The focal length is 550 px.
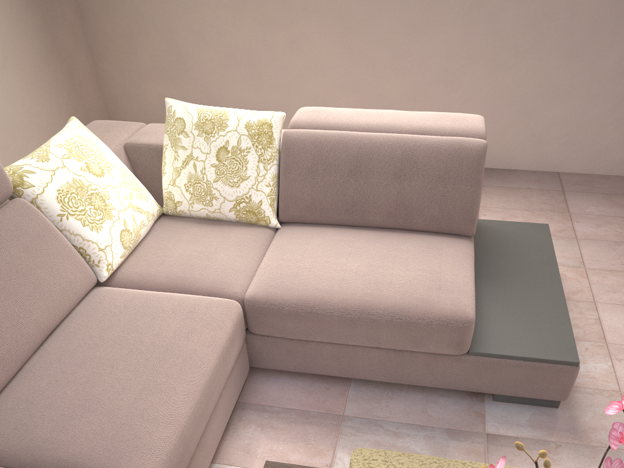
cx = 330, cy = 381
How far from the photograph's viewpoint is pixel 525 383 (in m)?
1.92

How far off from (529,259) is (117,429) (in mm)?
1757

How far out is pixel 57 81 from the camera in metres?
3.25

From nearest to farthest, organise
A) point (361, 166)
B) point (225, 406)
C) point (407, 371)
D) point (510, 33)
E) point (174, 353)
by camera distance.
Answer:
point (174, 353)
point (225, 406)
point (407, 371)
point (361, 166)
point (510, 33)

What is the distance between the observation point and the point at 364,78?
3342 mm

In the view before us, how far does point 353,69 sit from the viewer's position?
131 inches

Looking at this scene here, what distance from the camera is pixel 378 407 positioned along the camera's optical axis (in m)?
2.02

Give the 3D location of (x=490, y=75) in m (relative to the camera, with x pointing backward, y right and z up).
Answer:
(-3.21, 0.93, 1.78)

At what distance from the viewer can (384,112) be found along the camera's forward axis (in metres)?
2.26

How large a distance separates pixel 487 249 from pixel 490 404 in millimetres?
746

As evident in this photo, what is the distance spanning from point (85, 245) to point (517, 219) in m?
2.25

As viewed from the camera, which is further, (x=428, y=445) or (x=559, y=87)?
(x=559, y=87)

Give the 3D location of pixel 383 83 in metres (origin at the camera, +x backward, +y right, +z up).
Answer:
(-3.34, 0.32, 1.81)

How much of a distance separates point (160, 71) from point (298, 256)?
7.67 feet

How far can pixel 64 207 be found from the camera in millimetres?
1826

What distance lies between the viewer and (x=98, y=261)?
1.91 m

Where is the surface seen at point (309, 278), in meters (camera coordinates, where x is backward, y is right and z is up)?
(-1.93, -0.07, 0.36)

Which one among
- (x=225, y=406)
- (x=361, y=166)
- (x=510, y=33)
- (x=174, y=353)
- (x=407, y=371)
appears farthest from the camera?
(x=510, y=33)

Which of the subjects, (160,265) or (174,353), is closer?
(174,353)

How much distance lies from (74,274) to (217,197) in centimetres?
65

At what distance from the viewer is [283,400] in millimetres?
2048

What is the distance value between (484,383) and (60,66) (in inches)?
123
